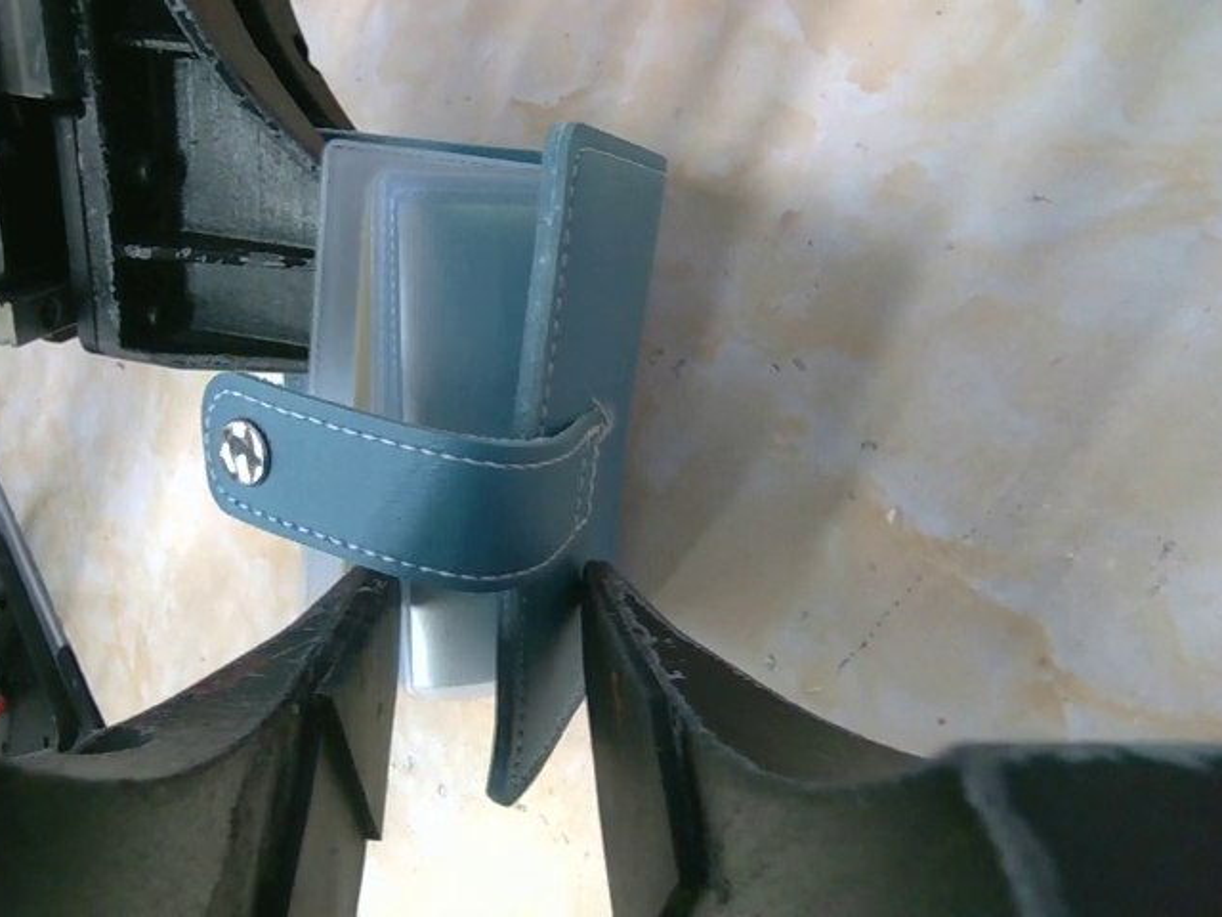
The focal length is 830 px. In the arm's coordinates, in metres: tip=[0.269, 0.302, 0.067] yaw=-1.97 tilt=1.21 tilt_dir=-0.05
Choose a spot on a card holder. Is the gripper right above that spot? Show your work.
Card holder: at (432, 469)
Spot straight below the gripper: (486, 578)
Gap right in the picture ~ 0.022 m (as if seen from straight overhead; perspective puts the point's pixel left of the landing spot)
Gap up in the picture ~ 0.012 m
Picture right, in the arm's axes = (cos(yaw), sin(yaw)) = (cos(-1.97), sin(-1.97)) = (-0.389, -0.921)
Picture up, in the arm's axes = (-sin(yaw), cos(yaw)) = (0.921, -0.389)
Move = gap right * picture right + gap up * picture up = 0.022 * (-0.389, -0.921) + 0.012 * (0.921, -0.389) = (0.002, -0.025) m
Target = tip + move = (0.269, 0.302) + (0.002, -0.025) = (0.271, 0.277) m
Length of the move = sqrt(0.002**2 + (-0.025)**2) = 0.025 m
Lined up (within 0.02 m)? 0.025 >= 0.02, so no
